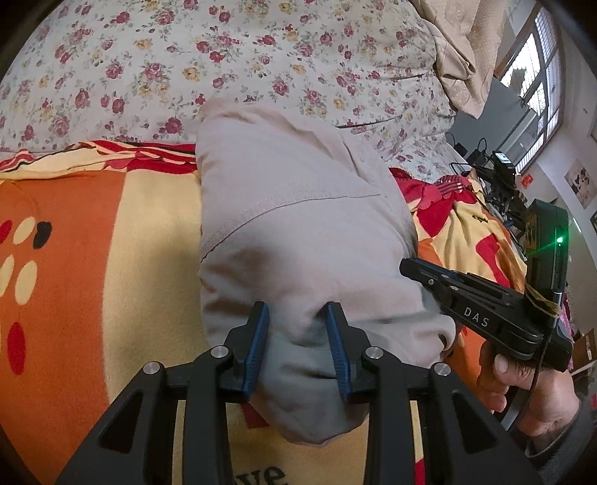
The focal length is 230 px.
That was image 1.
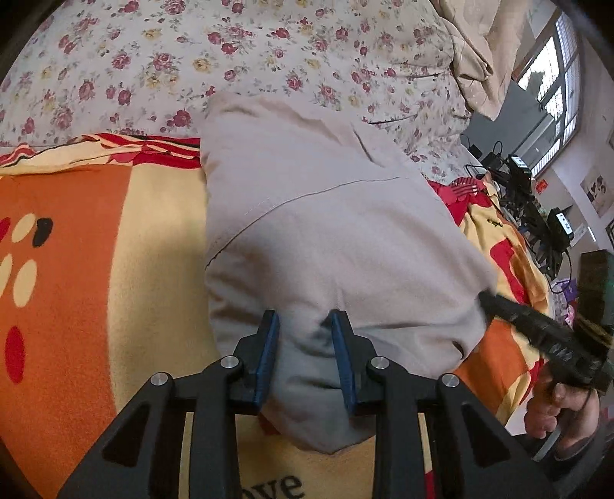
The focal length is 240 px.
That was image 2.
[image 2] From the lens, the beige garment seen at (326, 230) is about 135 mm away.
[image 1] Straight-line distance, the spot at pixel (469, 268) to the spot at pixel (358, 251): 309 mm.
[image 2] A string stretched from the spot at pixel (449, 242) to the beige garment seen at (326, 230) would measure 99 mm.
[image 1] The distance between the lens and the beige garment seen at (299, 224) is 136 mm.
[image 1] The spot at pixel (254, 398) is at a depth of 95 mm.
